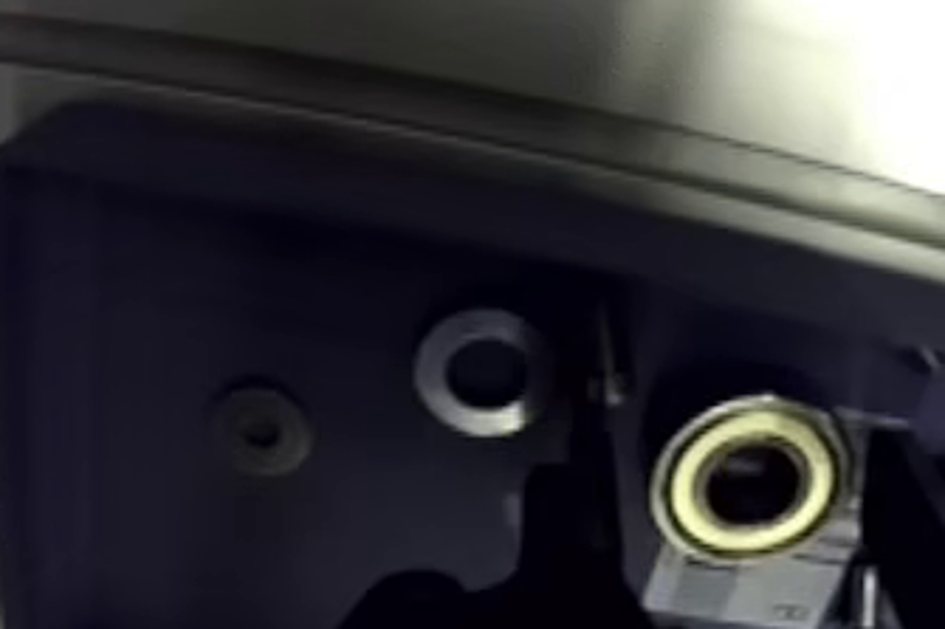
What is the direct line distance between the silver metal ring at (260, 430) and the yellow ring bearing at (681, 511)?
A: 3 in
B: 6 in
A

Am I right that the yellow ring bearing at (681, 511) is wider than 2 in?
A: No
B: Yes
A

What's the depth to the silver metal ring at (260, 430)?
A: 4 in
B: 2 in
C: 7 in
C

